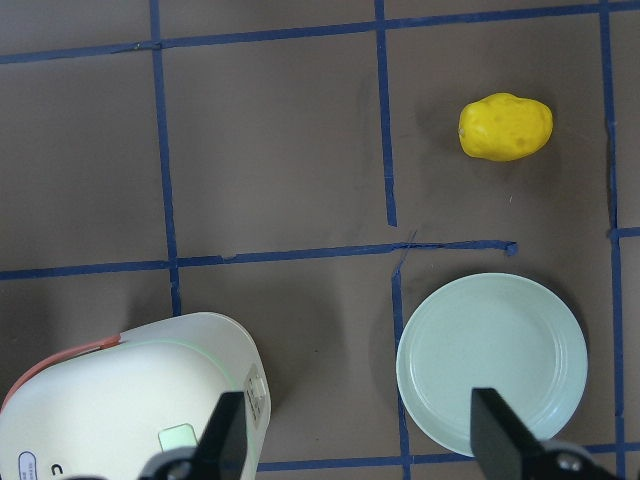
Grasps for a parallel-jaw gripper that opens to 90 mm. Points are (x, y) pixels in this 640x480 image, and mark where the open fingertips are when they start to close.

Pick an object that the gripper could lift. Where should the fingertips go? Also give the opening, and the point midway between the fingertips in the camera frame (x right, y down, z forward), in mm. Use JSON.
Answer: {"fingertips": [[499, 171], [503, 87]], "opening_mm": 85, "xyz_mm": [185, -115, 476]}

